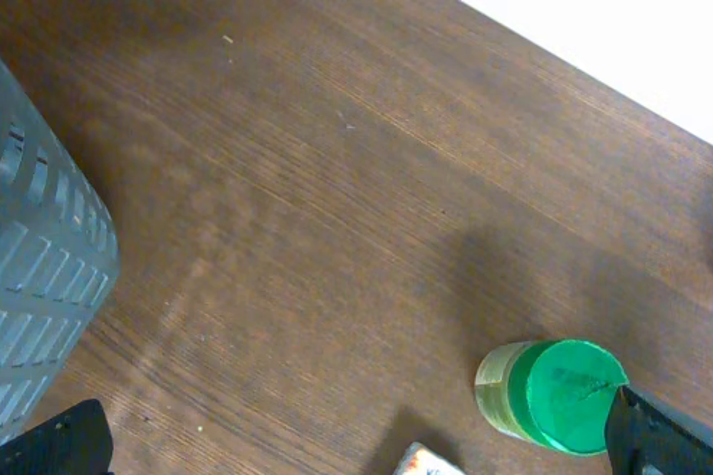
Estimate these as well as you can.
How far forward until the jaws are level with the grey slatted basket at <3, 259>? Reply in plain English.
It's 9.4 centimetres.
The grey slatted basket at <3, 259> sideways from the fingers: how far? Reply in plain English.
Close to 13.6 centimetres left.
